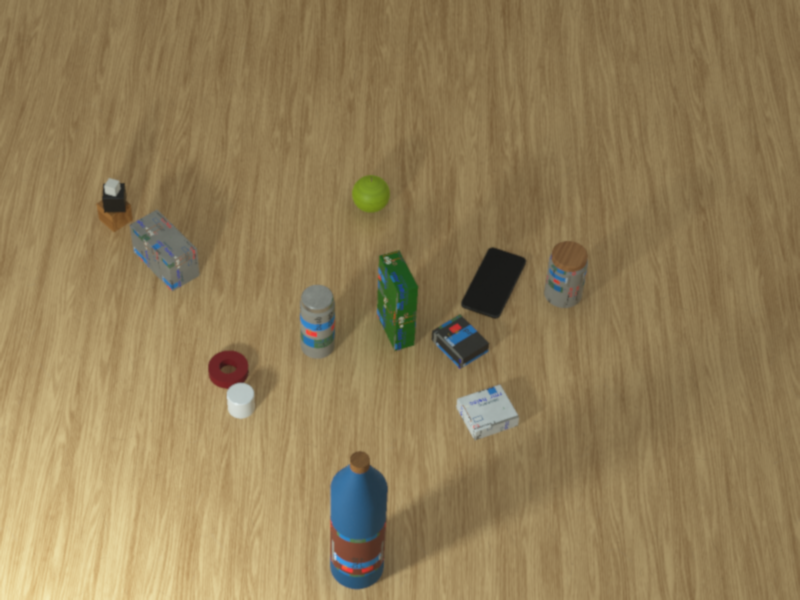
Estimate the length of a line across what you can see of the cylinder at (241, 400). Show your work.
Real size: about 5.9 cm
Edges: (241, 383), (241, 417)
Size in the image = 417 - 383 = 34 px
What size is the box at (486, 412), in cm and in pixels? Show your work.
Real size: about 9.0 cm
Edges: (464, 420), (511, 404)
Size in the image = sqrt((511 - 464)^2 + (420 - 404)^2) = 50 px
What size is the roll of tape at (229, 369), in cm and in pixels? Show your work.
Real size: about 7.1 cm
Edges: (208, 369), (248, 369)
Size in the image = 248 - 208 = 40 px
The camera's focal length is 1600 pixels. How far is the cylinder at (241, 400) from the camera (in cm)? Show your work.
Depth = focal length * real size / size in the image = 1600 * 5.9 / 34 = 277.6 cm
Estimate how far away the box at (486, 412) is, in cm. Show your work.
Depth = focal length * real size / size in the image = 1600 * 9.0 / 50 = 288.0 cm
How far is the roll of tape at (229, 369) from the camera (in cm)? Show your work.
Depth = focal length * real size / size in the image = 1600 * 7.1 / 40 = 284.0 cm
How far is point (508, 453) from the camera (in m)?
2.77
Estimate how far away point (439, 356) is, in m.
2.90
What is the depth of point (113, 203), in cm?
301.5
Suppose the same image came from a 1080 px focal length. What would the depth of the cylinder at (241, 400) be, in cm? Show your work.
Depth = focal length * real size / size in the image = 1080 * 5.9 / 34 = 187.4 cm
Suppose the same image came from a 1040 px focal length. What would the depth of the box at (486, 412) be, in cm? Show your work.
Depth = focal length * real size / size in the image = 1040 * 9.0 / 50 = 187.2 cm
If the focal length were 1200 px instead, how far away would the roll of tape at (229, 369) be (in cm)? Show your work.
Depth = focal length * real size / size in the image = 1200 * 7.1 / 40 = 213.0 cm
